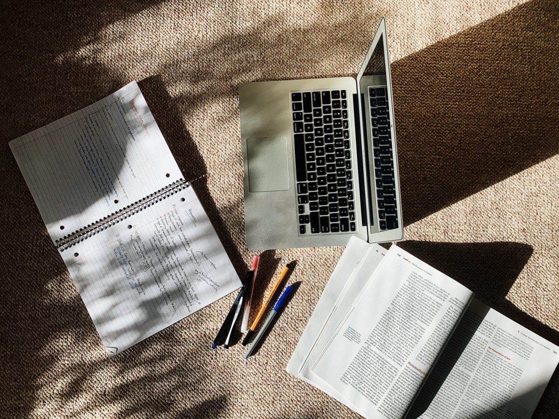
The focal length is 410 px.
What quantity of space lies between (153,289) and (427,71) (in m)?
0.75

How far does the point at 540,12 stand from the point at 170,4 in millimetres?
809

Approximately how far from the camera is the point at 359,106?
0.84 m

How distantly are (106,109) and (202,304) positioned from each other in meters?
0.47

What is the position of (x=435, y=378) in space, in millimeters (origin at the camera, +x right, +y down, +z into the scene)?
(309, 335, 818)

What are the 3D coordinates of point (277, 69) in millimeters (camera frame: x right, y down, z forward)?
(-5, -306, 901)

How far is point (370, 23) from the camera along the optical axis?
0.90 m

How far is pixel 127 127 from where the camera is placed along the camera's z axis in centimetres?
89

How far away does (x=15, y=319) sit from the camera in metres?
0.86

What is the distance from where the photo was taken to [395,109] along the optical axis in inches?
34.8

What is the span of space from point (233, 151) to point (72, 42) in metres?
0.43

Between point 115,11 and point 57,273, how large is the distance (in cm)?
59

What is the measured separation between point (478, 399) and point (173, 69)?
0.93 metres

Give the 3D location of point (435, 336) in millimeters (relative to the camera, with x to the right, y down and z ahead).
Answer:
(297, 241, 785)

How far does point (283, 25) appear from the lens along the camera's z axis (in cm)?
91

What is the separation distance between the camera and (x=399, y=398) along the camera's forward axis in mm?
787

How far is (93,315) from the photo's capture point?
0.86 metres

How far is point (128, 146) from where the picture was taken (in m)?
0.89
